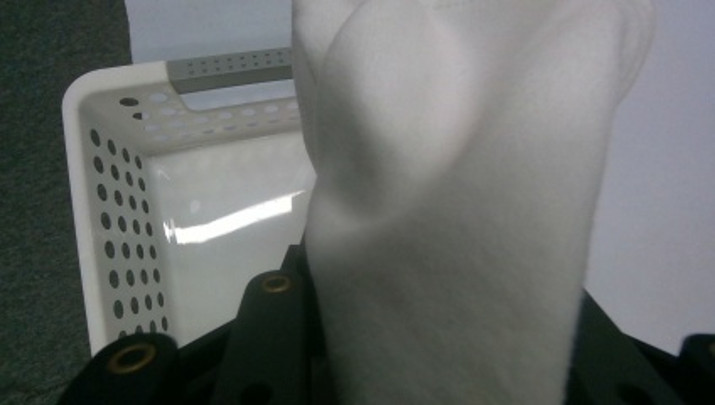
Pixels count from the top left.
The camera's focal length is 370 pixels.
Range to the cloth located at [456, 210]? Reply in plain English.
63 millimeters.
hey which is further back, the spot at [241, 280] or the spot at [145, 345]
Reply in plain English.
Looks like the spot at [241, 280].
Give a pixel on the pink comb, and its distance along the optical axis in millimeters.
No pink comb in view, so I can't say.
